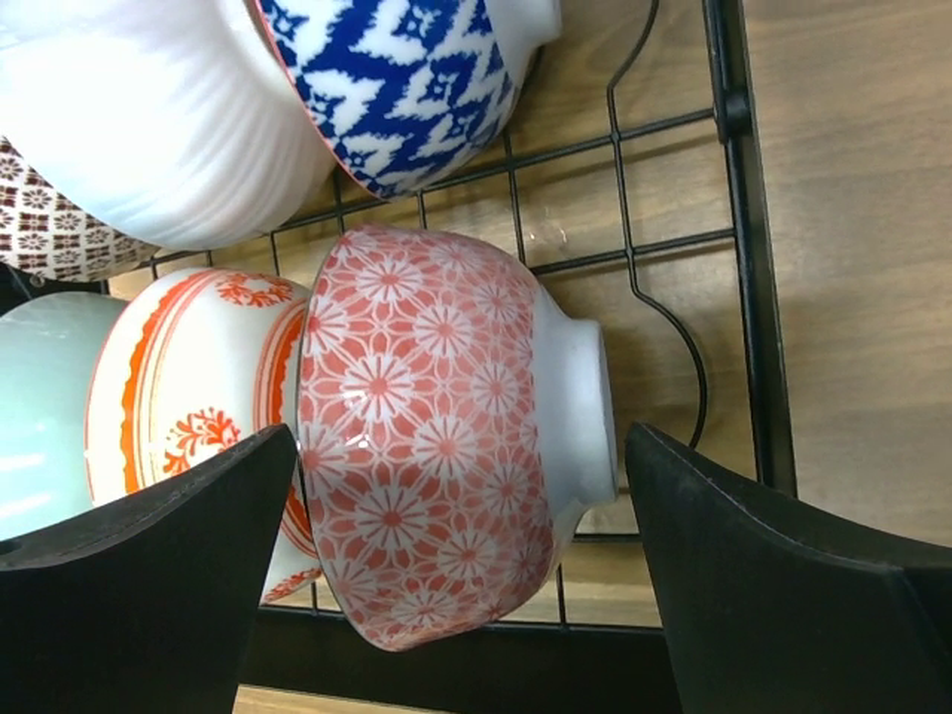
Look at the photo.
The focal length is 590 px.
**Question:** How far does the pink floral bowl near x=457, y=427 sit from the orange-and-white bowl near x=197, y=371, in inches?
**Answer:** 3.0 inches

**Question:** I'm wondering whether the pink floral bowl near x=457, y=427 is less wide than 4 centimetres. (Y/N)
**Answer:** N

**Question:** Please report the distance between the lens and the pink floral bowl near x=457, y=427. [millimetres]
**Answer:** 115 millimetres

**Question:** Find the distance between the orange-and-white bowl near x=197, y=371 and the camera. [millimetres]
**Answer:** 149 millimetres

